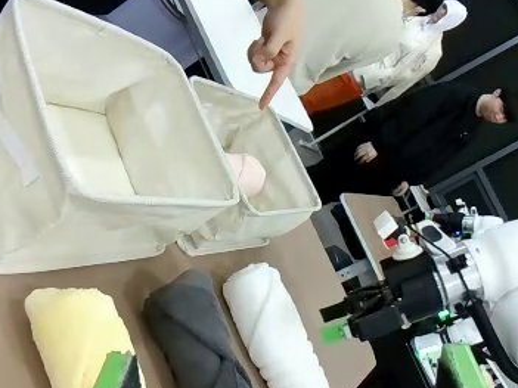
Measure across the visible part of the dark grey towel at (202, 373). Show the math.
Actual span ≈ 6.6 cm
Edge pixels: (177, 384), (236, 360)
Apparent span = sqrt((236 - 177)^2 + (384 - 360)^2) = 64 px
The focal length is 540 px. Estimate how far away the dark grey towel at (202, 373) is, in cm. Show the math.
Depth = focal length * actual span / apparent span = 540 * 6.6 / 64 = 55.7 cm
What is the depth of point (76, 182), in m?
0.373
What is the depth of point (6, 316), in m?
0.408
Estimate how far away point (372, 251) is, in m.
2.081
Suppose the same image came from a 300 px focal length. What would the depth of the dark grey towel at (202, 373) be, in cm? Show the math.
Depth = focal length * actual span / apparent span = 300 * 6.6 / 64 = 30.9 cm
